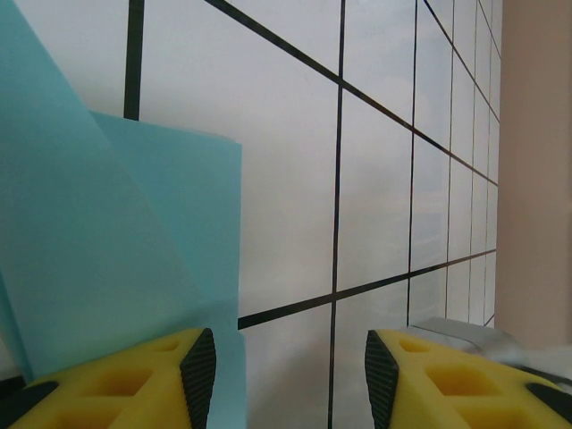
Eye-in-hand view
farther from camera: the turquoise paper at (107,251) or the surface at (519,262)? Use a full sentence. Don't guess: give "NOT_FOUND" if it isn't shown.

Between the surface at (519,262) and the turquoise paper at (107,251), the one that lies farther from the camera is the surface at (519,262).

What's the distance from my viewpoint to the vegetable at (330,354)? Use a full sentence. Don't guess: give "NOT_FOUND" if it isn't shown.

NOT_FOUND

What's the depth to the surface at (277,303)? Use a full sentence.

The surface at (277,303) appears at a camera distance of 13.1 centimeters.

